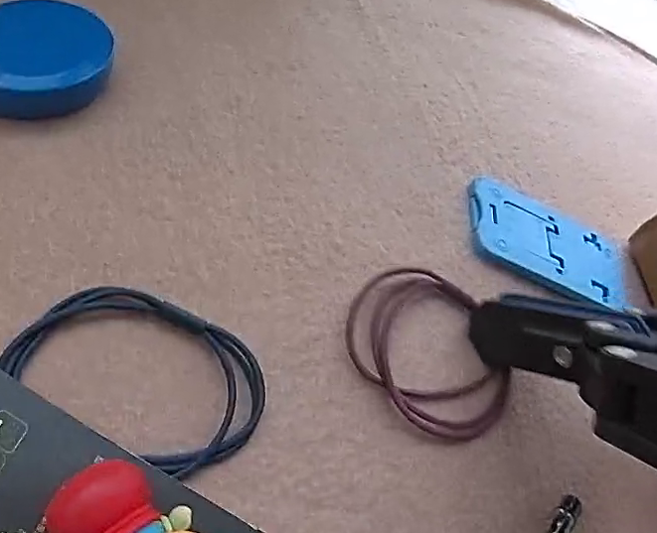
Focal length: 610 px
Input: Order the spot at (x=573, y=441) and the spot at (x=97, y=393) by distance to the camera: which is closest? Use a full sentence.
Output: Weighing the spot at (x=573, y=441) against the spot at (x=97, y=393) for camera distance, the nearer is the spot at (x=97, y=393).
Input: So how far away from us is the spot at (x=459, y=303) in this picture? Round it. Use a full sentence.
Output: The z-distance from the camera to the spot at (x=459, y=303) is 19 centimeters.
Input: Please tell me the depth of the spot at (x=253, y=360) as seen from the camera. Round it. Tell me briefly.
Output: The spot at (x=253, y=360) sits 15 centimeters from the camera.
